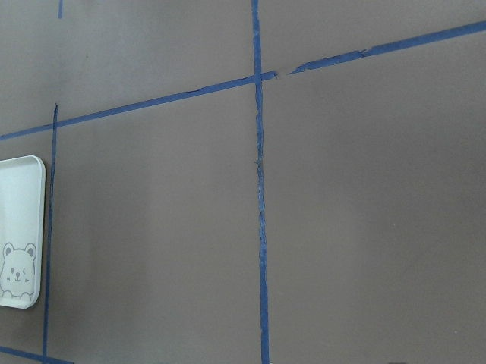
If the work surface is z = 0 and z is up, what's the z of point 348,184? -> Its height is 0.0cm.
